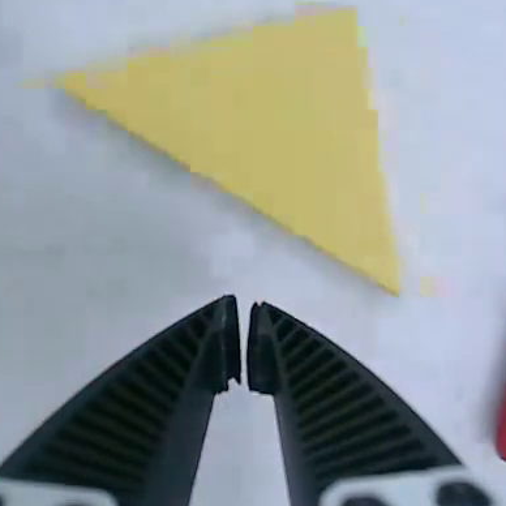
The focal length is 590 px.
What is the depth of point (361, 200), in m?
0.144
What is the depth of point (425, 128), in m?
0.140
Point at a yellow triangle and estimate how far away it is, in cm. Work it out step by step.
Location: (278, 145)
Edges: (223, 191), (333, 9)
Apparent span = √((333 - 223)² + (191 - 9)²) = 213 px
Actual span ≈ 4.9 cm
Distance from the camera = focal length × actual span / apparent span = 590 × 4.9 / 213 = 13.6 cm
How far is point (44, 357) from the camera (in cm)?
15.4
